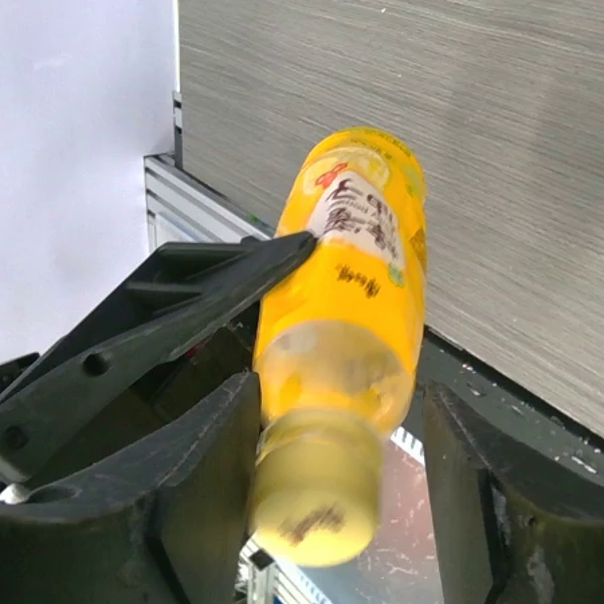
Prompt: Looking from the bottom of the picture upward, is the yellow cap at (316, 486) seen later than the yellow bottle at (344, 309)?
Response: No

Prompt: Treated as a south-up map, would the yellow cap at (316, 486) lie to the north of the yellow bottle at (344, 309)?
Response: Yes

